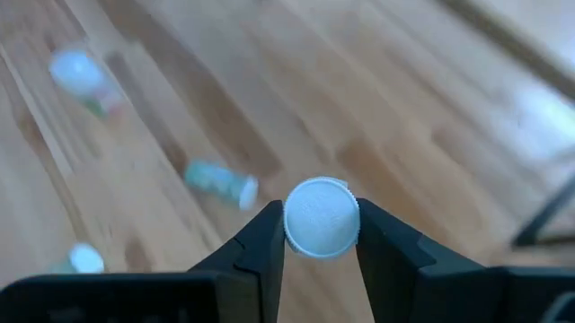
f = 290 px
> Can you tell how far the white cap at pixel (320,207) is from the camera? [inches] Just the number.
4
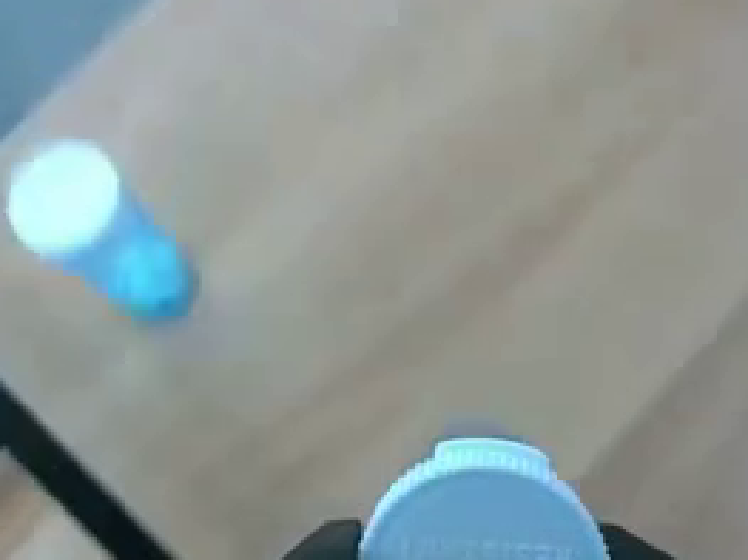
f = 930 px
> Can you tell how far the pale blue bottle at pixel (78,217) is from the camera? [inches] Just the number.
8
